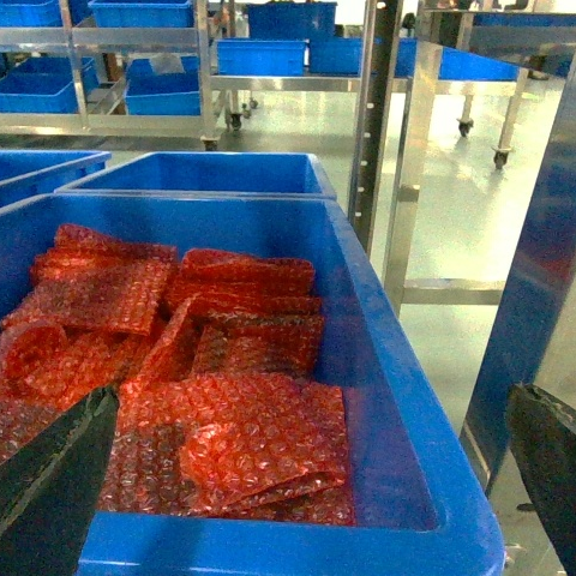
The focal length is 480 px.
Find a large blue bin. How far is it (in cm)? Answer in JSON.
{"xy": [165, 173], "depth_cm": 98.6}
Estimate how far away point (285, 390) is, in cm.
30.1
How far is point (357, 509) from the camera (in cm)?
22.5
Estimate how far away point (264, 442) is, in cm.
25.4
